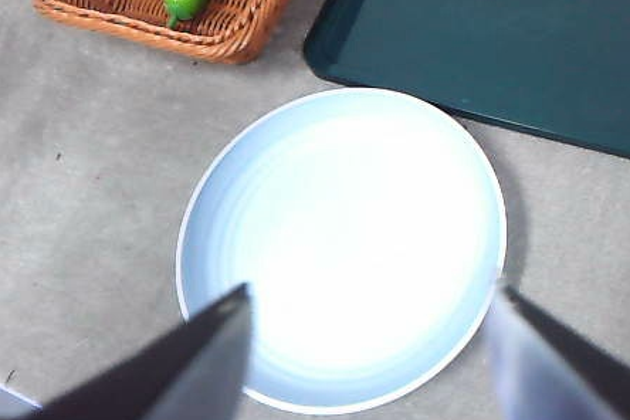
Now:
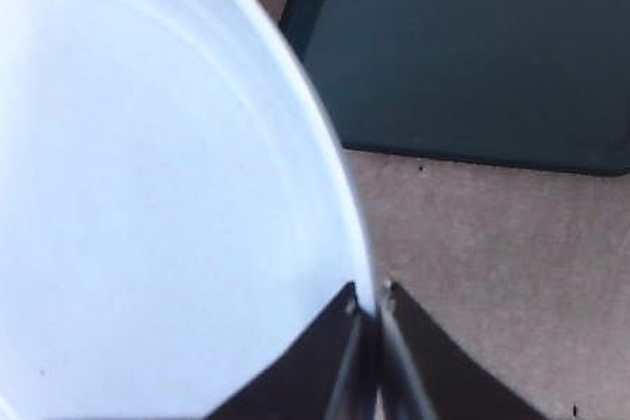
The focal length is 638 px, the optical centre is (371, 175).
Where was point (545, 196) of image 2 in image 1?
[585, 174]
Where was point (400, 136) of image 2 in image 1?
[449, 94]
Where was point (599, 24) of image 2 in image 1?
out of view
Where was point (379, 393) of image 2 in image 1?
on the gripper
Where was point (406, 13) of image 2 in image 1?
out of view
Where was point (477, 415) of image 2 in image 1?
on the gripper
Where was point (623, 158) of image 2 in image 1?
out of view
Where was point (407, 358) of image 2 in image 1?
on the gripper
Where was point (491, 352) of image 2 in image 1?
hidden
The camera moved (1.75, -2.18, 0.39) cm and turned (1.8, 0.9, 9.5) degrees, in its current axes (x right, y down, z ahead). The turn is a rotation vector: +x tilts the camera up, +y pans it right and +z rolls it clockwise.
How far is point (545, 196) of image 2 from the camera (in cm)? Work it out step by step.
Match in image 1: (585, 174)
Lens distortion: small
With the camera's turn undone = (585, 174) rotated by (-1.8, -0.9, -9.5) degrees = (572, 160)
Parallax in y = 160 − 196 = -36 px
Pixels from centre = 160 − 175 = -15 px
Depth = (focal length × move down − pixels from centre × move ahead) ÷ parallax = (638 × (-2.18) − (-15) × 0.39) ÷ (-36) = (-1390.84 − (-5.85)) ÷ (-36) = -1384.99 ÷ (-36) = 38.5 cm
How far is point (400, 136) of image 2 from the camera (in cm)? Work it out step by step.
Match in image 1: (449, 94)
Lens distortion: small
With the camera's turn undone = (449, 94) rotated by (-1.8, -0.9, -9.5) degrees = (426, 103)
Parallax in y = 103 − 136 = -33 px
Pixels from centre = 103 − 175 = -72 px
Depth = (focal length × move down − pixels from centre × move ahead) ÷ parallax = (638 × (-2.18) − (-72) × 0.39) ÷ (-33) = (-1390.84 − (-28.08)) ÷ (-33) = -1362.76 ÷ (-33) = 41.3 cm
